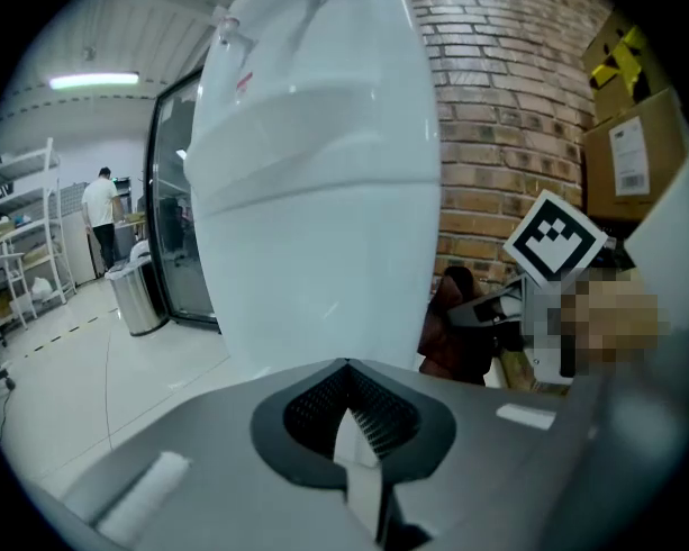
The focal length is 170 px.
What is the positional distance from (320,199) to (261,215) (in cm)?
5.5

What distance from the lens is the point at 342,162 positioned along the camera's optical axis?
80 mm

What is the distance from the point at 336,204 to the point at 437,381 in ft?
0.357

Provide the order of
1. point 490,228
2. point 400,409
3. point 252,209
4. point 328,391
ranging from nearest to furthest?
point 400,409 < point 328,391 < point 252,209 < point 490,228

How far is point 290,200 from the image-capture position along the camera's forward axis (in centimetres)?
10.2

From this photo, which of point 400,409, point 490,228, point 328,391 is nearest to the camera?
point 400,409

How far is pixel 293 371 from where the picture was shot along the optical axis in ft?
0.281

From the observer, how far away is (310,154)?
8.3 cm

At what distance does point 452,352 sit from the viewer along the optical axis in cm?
18.3

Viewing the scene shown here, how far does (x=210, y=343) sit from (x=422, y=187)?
730mm

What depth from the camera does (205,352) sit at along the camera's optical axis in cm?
45.0

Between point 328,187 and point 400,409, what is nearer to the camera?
point 400,409

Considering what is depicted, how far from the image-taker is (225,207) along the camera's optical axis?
13.8 cm

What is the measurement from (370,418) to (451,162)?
53.4 centimetres

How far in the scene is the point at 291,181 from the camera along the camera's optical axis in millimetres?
95

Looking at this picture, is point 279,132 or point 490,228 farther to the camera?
point 490,228

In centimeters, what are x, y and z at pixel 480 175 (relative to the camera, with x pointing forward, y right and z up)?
(32.8, 34.6, 25.4)

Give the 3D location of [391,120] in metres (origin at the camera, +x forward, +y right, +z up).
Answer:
(0.064, 0.023, 0.075)

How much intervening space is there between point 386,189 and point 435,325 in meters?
0.192

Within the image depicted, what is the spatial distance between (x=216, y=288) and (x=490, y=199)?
60.4 centimetres

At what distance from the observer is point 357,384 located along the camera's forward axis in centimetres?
9.2

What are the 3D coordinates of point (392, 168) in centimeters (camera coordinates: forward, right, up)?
(7.1, 2.3, 5.1)

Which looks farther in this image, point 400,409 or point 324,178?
point 324,178
